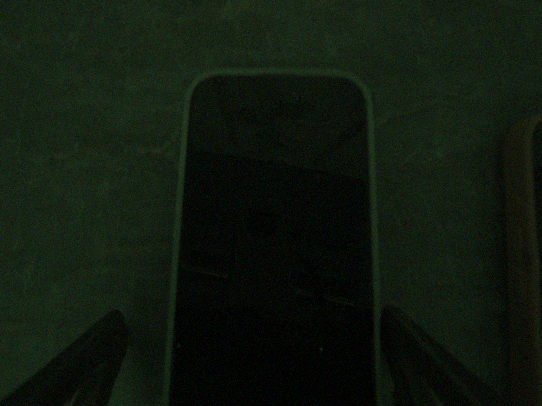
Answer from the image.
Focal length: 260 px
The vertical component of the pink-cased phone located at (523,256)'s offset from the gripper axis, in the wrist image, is 2.1 centimetres up.
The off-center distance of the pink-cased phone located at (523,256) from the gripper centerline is 10.1 centimetres to the right.
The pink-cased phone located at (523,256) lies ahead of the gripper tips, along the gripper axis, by 1.0 centimetres.
